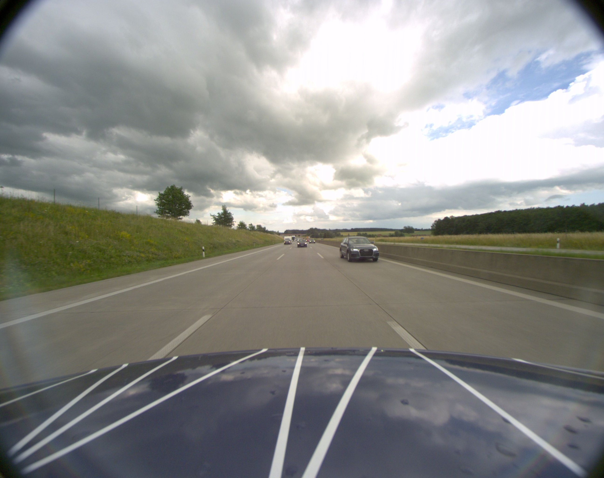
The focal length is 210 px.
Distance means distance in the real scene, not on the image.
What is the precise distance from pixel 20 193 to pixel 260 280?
21677 mm

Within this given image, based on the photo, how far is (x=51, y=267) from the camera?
10468 millimetres

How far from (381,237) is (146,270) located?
76248mm

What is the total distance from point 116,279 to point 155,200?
129 ft

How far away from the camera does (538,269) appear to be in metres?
5.48

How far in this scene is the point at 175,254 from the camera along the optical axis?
20471 millimetres

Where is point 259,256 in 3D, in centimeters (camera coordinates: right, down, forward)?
(-422, 147, 2039)

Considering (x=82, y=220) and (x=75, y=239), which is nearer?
(x=75, y=239)

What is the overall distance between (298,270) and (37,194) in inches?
888

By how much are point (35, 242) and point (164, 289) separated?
11.5 metres

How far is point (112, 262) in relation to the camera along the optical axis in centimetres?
1395

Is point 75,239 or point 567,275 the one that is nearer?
point 567,275

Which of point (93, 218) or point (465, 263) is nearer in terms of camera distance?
point (465, 263)

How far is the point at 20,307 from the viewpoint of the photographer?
5.84m

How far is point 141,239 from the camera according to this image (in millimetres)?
20279

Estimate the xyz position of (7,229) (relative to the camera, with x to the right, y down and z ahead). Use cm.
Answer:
(-1648, -64, 1182)

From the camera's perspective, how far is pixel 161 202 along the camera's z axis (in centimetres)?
4099

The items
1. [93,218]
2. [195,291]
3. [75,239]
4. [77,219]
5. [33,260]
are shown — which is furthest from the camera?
[93,218]

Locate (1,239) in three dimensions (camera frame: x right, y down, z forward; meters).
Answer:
(-14.36, -0.07, 10.08)

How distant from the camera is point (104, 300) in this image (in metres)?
6.35

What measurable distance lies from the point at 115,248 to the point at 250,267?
1091 cm

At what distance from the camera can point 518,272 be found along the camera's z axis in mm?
5902

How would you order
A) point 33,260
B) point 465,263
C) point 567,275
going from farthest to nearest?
point 33,260 > point 465,263 > point 567,275
